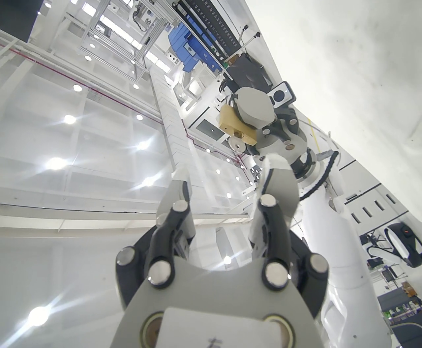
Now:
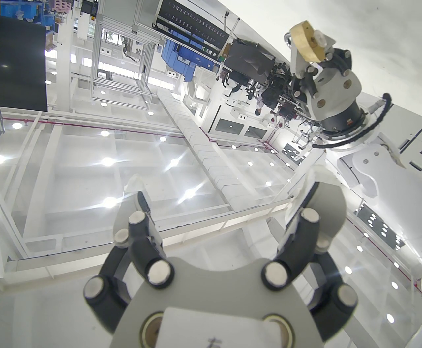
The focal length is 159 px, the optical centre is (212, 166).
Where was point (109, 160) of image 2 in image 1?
[71, 119]
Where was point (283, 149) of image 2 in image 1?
[252, 168]
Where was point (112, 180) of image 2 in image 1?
[67, 141]
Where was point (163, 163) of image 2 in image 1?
[131, 142]
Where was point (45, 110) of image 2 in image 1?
[25, 40]
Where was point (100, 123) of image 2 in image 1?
[76, 76]
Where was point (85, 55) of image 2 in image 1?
[90, 2]
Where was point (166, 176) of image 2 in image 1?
[129, 157]
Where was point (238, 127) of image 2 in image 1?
[219, 133]
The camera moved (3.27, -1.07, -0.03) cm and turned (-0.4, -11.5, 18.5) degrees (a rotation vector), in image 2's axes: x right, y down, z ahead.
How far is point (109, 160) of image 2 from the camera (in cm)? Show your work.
In image 1: (71, 119)
Lens distortion: too large to triangulate
Estimated depth ≈ 364.5 cm
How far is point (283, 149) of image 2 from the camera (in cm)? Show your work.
In image 1: (252, 168)
Lens distortion: small
Corrected for the turn = (252, 168) rotated by (0.4, 11.5, -18.5) degrees = (286, 148)
Shift in x = 286 - 283 = 3 px, too small to triangulate
Estimated depth ≈ 648.6 cm
